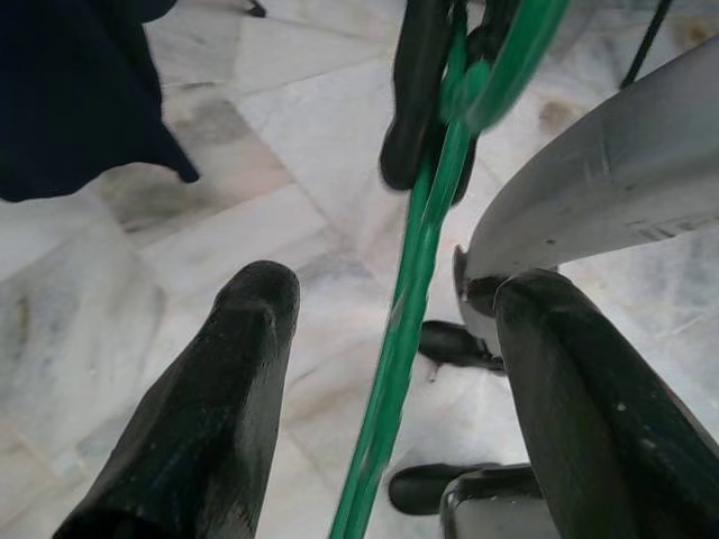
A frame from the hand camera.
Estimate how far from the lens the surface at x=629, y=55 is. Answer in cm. around 95.6 centimetres
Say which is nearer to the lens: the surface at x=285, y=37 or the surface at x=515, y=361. the surface at x=515, y=361
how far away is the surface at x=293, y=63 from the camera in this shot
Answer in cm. around 92.2 centimetres
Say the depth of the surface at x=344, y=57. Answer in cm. around 93.0 centimetres
